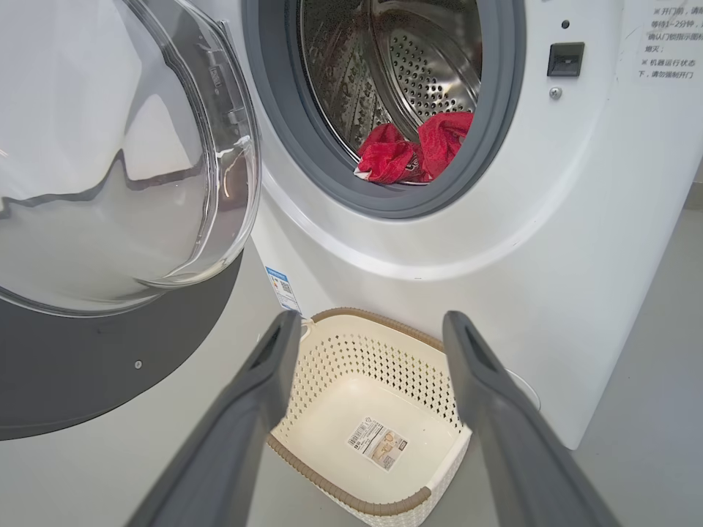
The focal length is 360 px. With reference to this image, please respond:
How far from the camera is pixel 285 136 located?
1.711 ft

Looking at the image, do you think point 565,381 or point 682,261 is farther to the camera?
point 682,261

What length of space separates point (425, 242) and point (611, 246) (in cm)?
20.3

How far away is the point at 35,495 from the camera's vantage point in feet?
1.877

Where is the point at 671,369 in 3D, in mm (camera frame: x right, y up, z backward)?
(531, -176, -559)

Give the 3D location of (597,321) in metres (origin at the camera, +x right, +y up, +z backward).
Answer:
(0.238, -0.056, -0.337)

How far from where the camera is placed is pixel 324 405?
2.030ft

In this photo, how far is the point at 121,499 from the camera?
1.780 feet

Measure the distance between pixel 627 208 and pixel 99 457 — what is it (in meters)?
0.847

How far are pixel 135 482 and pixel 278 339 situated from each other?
0.674m

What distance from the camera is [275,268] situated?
729 millimetres

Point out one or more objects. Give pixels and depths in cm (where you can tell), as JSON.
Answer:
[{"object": "basket", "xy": [346, 498], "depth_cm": 35.3}, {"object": "door", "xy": [75, 160]}]

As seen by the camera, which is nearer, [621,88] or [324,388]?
[621,88]

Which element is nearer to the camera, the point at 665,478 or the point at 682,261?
the point at 665,478

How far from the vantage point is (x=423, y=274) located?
46.8 centimetres

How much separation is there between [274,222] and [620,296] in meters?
0.499

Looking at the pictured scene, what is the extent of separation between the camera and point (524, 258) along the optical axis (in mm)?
353

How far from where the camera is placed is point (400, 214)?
0.454 m
